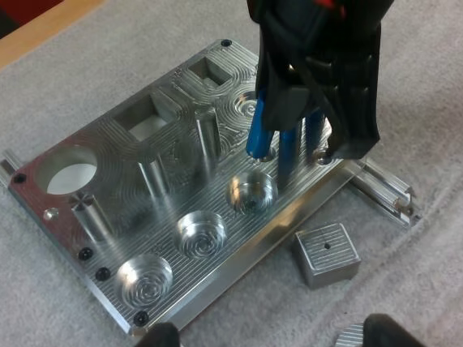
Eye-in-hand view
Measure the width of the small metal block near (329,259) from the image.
4.6 cm
